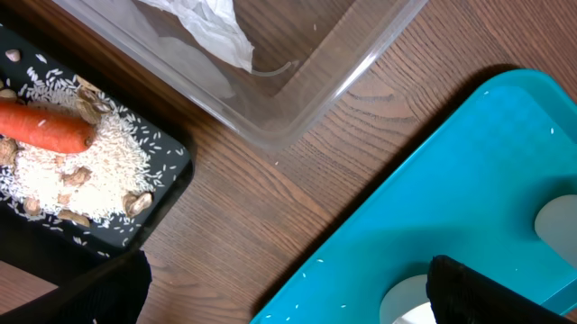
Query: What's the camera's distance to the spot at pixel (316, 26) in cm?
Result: Approximately 23.2 cm
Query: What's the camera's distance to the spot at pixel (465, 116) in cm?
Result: Approximately 26.4 cm
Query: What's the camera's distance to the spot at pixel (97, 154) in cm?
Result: Approximately 25.2 cm
